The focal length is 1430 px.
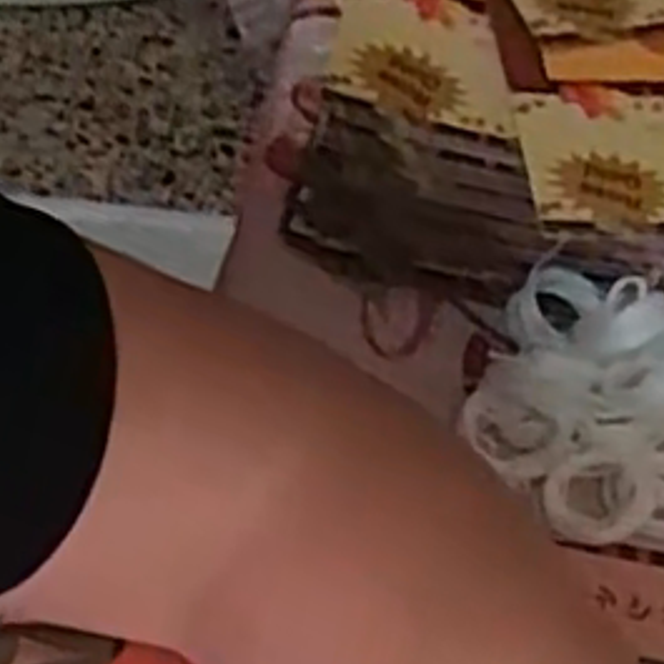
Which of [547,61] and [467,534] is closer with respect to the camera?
[467,534]

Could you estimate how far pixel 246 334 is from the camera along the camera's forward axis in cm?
31.2

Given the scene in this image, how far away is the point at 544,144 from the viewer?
0.391m

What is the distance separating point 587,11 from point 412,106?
6.1 cm

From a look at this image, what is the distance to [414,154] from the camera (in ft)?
1.296

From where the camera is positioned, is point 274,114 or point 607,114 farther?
point 274,114

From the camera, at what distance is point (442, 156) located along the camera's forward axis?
15.55 inches

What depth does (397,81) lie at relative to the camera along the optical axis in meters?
0.405

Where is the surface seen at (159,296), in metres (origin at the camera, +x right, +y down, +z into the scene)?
(-0.037, -0.007, 0.305)

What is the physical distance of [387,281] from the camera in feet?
1.454

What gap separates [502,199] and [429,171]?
21 millimetres

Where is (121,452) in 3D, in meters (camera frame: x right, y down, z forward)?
(-0.042, 0.024, 0.286)

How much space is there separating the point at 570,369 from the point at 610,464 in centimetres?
3.1

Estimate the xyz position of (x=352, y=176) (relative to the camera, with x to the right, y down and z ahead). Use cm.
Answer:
(0.6, -4.4, 41.0)

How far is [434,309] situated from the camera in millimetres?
440

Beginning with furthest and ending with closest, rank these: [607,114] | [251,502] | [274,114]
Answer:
[274,114] > [607,114] > [251,502]

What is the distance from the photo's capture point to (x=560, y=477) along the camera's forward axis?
403mm

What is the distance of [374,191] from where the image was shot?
0.413 metres

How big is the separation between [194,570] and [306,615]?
0.084 feet

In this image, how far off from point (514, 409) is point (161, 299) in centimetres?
13.6

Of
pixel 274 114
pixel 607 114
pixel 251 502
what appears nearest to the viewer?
pixel 251 502
